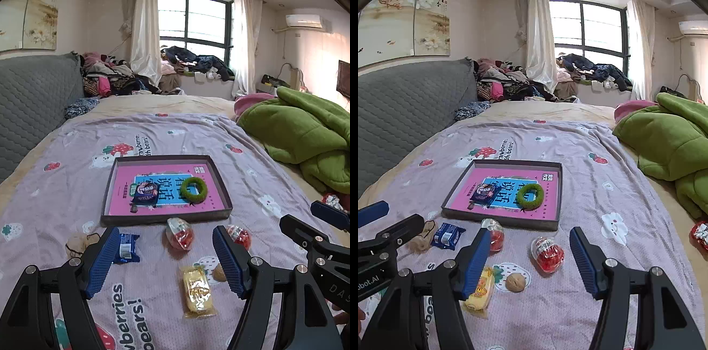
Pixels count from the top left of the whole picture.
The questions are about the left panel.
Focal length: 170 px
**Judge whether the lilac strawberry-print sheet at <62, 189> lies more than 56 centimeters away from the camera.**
no

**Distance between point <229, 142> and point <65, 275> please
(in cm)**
Around 70.9 centimeters, point to point.

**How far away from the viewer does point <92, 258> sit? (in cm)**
It's about 7.4 centimeters away.

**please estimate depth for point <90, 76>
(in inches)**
Roughly 54.6 inches from the viewpoint.

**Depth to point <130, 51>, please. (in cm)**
I'd estimate 192.8 centimeters.

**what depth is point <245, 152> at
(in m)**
Point <245, 152> sits about 0.626 meters away.

